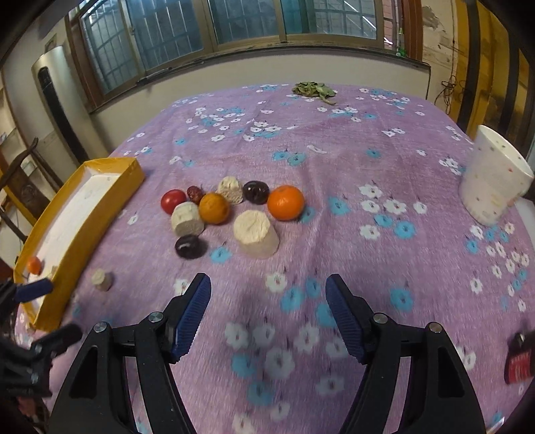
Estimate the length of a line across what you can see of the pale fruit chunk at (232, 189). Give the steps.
Real size ≈ 3.0 cm
Edge pixels: (221, 180), (242, 198)
Size in pixels = √((242 - 221)² + (198 - 180)²) = 28 px
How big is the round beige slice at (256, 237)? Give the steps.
Real size ≈ 4.5 cm
Edge pixels: (242, 212), (268, 257)
Size in pixels = √((268 - 242)² + (257 - 212)²) = 52 px
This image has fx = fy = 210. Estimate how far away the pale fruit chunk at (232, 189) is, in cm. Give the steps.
Distance from the camera = focal length · real size / size in pixels = 210 · 3.0 / 28 = 22.5 cm
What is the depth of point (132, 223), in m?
0.23
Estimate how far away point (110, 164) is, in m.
0.30
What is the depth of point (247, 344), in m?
0.13
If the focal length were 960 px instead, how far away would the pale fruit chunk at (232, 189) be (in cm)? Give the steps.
Distance from the camera = focal length · real size / size in pixels = 960 · 3.0 / 28 = 102.9 cm
